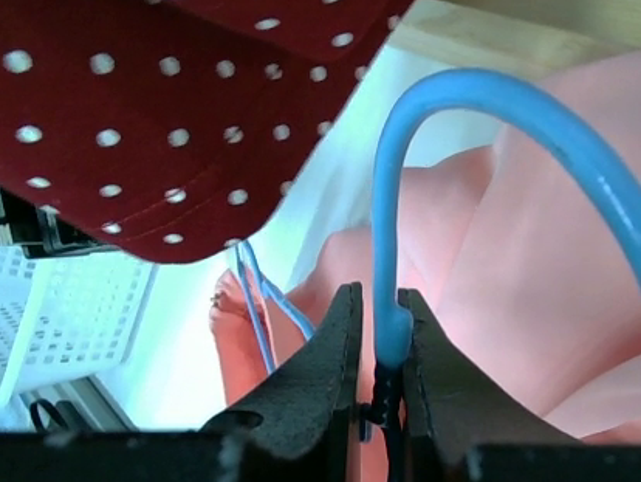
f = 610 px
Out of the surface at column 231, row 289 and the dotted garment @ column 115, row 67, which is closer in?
dotted garment @ column 115, row 67
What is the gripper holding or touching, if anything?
A blue hanger's hook
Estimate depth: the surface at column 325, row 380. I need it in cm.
9.1
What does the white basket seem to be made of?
It seems to be made of plastic.
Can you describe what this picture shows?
A dark gripper is at a curved blue hook, with pink fabric, a dark red cloth with white dots and a white perforated basket around it.
